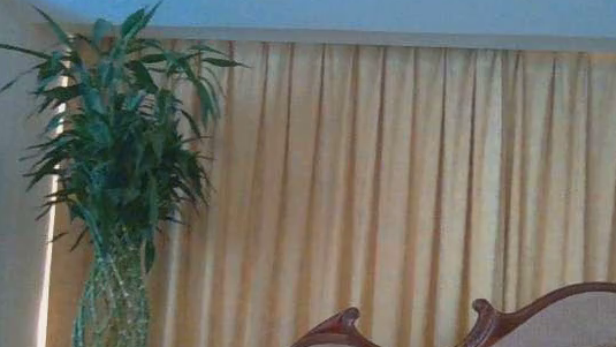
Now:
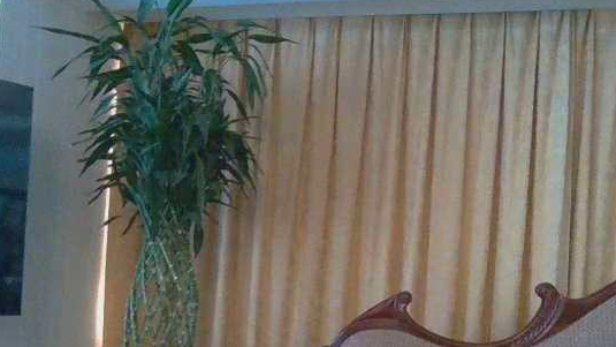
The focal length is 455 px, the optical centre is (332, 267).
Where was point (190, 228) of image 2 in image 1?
[142, 245]
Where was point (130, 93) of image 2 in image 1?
[82, 111]
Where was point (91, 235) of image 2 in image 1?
[36, 251]
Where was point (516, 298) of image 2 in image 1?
[455, 312]
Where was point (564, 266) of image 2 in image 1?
[498, 283]
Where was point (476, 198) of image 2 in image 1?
[419, 219]
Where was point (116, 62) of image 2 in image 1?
[66, 79]
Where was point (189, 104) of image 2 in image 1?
[142, 122]
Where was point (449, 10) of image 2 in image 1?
[397, 43]
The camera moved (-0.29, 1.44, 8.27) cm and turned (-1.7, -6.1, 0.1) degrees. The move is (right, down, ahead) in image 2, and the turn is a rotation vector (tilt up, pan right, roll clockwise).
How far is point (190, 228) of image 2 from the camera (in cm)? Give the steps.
Same point in image 1: (142, 245)
Lens distortion: small
Corrected for the turn = (142, 245) rotated by (1.7, 6.1, -0.1) degrees = (196, 233)
Disparity in x = 196 - 190 = 6 px, too small to triangulate
Depth ~ 203.1 cm
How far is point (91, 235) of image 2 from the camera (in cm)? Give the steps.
Same point in image 1: (36, 251)
Lens distortion: small
Corrected for the turn = (36, 251) rotated by (1.7, 6.1, -0.1) degrees = (100, 239)
Disparity in x = 100 - 91 = 9 px, too small to triangulate
Depth ~ 258.9 cm
